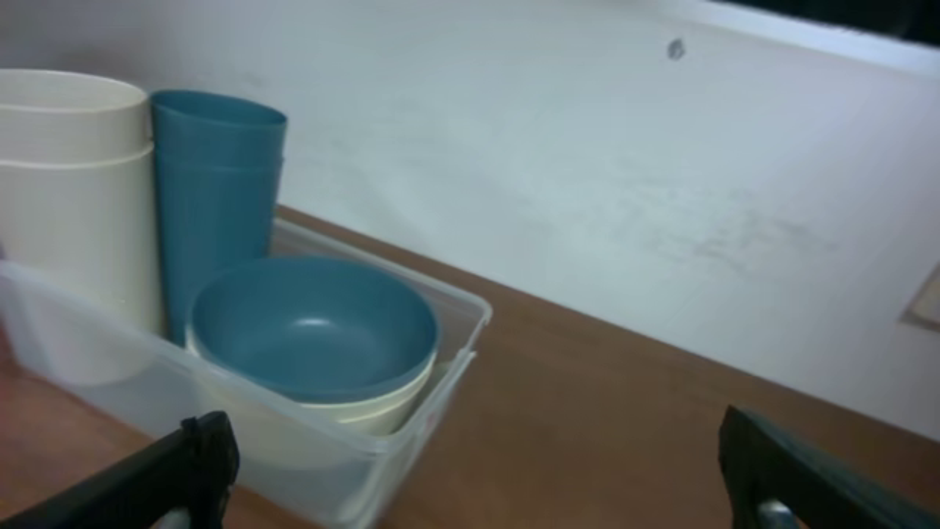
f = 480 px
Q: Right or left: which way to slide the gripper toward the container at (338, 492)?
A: Left
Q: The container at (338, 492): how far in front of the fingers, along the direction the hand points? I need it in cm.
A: 12.0 centimetres
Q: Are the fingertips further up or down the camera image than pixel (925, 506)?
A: Up
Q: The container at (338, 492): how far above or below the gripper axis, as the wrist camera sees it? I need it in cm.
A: 16.2 centimetres down
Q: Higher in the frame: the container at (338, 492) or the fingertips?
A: The fingertips
